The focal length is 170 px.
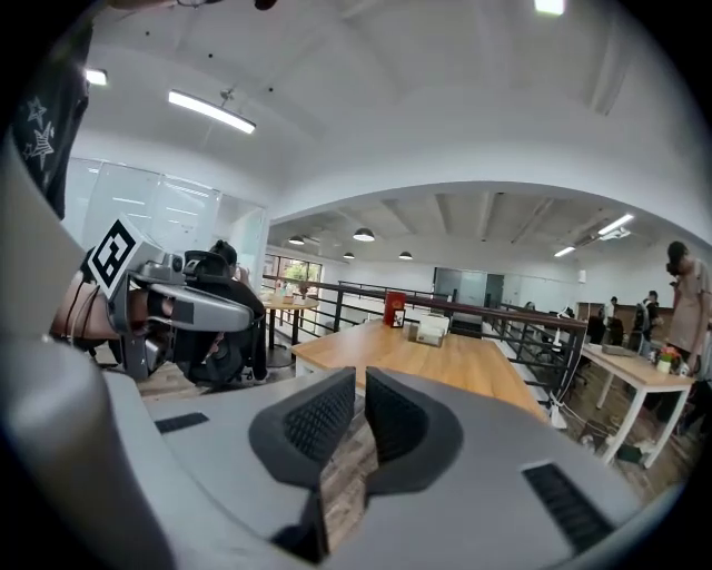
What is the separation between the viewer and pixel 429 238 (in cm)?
697.6

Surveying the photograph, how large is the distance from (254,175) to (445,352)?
4.385m

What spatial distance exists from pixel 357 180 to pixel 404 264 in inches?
236.47

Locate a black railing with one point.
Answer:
[502,311]

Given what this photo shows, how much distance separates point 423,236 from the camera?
713.8 centimetres

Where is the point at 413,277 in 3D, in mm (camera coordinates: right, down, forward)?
(2562, -386, 7555)

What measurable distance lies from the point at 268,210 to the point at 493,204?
571.3 centimetres

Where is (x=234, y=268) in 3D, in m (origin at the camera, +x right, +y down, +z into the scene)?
(-0.914, -0.128, 1.079)

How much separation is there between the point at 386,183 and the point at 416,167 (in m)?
0.421

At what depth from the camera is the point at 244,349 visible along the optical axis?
116.6cm

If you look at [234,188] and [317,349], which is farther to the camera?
[234,188]

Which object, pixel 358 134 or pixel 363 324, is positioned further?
pixel 358 134

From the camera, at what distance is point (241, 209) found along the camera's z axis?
3166 millimetres

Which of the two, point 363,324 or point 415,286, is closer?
point 363,324

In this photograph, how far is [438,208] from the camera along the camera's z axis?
187.07 inches

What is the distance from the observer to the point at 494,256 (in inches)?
217.15

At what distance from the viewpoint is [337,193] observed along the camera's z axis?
2.411 m

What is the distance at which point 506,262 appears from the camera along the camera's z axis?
17.165ft
